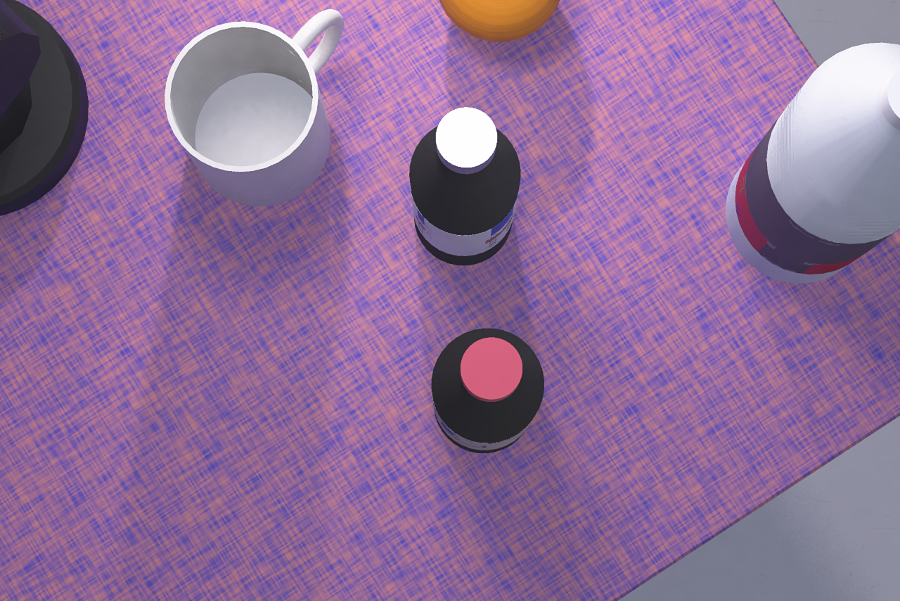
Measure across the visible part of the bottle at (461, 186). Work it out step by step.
Physical size ≈ 5.8 cm
Endpoints: (410, 186), (519, 186)
Size in pixels = 519 - 410 = 109 px
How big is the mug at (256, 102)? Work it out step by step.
Physical size ≈ 8.9 cm
Endpoints: (165, 92), (324, 111)
Size in pixels = √((324 - 165)² + (111 - 92)²) = 160 px
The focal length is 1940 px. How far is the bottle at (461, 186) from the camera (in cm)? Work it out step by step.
Distance = focal length × physical size / size in pixels = 1940 × 5.8 / 109 = 103.2 cm
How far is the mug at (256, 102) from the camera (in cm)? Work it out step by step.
Distance = focal length × physical size / size in pixels = 1940 × 8.9 / 160 = 107.9 cm
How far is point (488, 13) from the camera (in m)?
1.136
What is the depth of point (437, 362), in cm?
102.9
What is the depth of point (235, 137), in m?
1.183
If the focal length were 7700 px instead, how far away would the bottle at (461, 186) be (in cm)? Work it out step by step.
Distance = focal length × physical size / size in pixels = 7700 × 5.8 / 109 = 409.7 cm
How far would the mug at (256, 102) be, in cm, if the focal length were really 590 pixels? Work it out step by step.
Distance = focal length × physical size / size in pixels = 590 × 8.9 / 160 = 32.8 cm
